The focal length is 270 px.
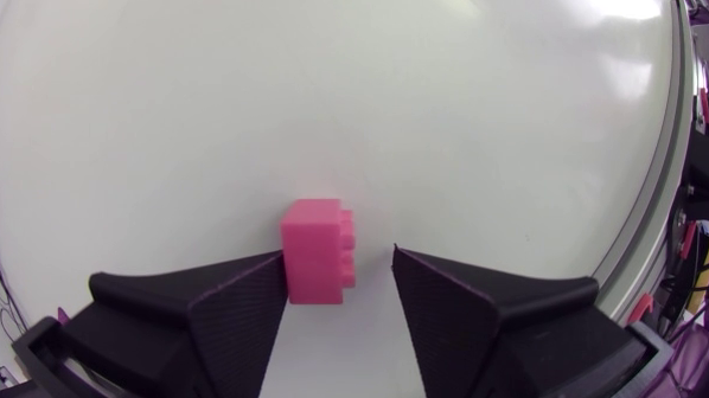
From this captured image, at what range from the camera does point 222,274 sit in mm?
63

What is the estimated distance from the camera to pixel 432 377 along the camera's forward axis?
0.072m

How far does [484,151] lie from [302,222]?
0.086 m

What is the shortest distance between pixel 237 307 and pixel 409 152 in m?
0.088

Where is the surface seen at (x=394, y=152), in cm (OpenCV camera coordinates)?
(1.7, -2.0, 11.1)

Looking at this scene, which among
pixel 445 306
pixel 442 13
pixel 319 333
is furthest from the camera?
pixel 319 333

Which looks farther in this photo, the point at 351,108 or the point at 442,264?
the point at 351,108

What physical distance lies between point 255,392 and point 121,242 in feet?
0.403

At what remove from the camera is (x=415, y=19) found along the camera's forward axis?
97mm

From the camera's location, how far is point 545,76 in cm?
10.5

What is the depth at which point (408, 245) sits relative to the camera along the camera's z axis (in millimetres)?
121

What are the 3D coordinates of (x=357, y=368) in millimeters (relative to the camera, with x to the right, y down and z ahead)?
(3, 104, 140)

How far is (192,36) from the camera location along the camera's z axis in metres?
0.093

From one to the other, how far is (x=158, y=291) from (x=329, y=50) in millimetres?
105

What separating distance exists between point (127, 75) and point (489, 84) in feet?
0.609

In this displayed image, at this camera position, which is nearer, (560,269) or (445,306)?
(445,306)

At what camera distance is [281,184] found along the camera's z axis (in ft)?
0.368

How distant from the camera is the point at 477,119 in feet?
0.358

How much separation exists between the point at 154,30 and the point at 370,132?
0.127 meters

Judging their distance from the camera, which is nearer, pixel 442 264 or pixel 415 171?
pixel 442 264

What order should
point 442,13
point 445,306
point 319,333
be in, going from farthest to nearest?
1. point 319,333
2. point 442,13
3. point 445,306

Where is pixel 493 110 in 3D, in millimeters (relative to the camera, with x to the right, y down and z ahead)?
(65, -40, 108)

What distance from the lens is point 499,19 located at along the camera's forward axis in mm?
97
